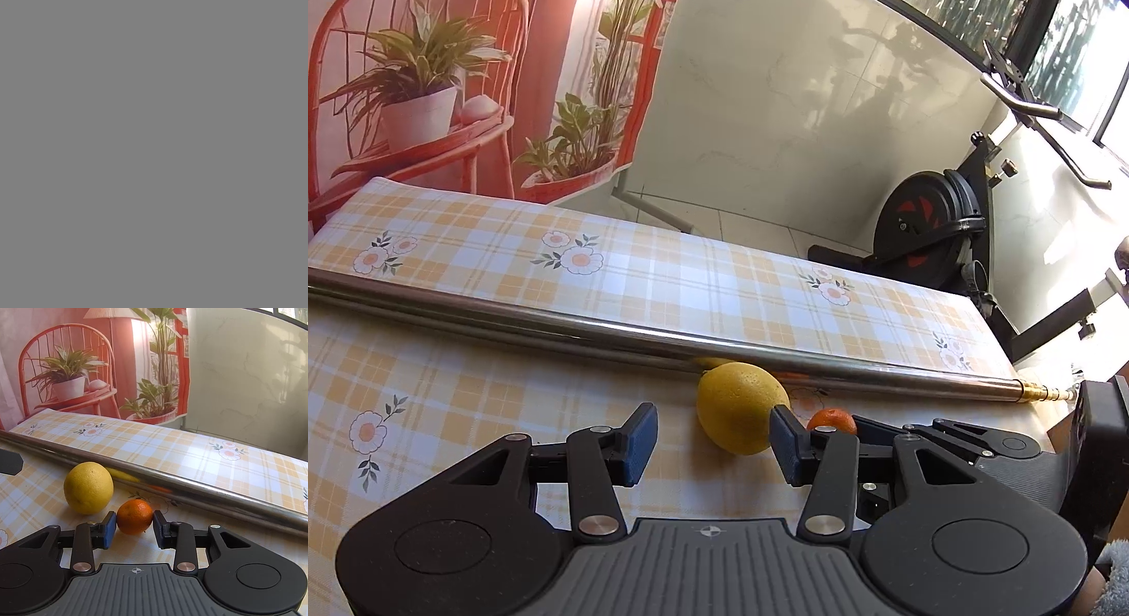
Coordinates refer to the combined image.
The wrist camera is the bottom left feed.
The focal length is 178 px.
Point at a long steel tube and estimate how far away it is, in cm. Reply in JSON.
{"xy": [166, 483], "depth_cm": 19.0}
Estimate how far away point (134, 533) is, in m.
0.135
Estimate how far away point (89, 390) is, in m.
0.685
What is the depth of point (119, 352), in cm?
65.4
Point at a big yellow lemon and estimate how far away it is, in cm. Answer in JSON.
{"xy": [89, 488], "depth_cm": 16.8}
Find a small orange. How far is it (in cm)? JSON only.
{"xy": [135, 516], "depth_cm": 13.2}
